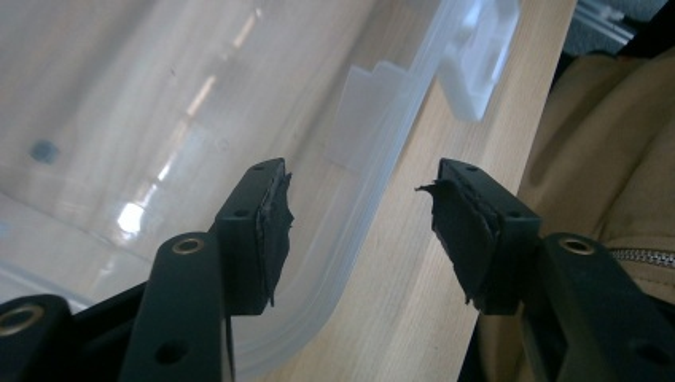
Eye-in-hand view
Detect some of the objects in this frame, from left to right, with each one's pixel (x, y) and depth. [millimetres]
1. clear plastic container: [126, 128], 188 mm
2. clear plastic container: [472, 64], 154 mm

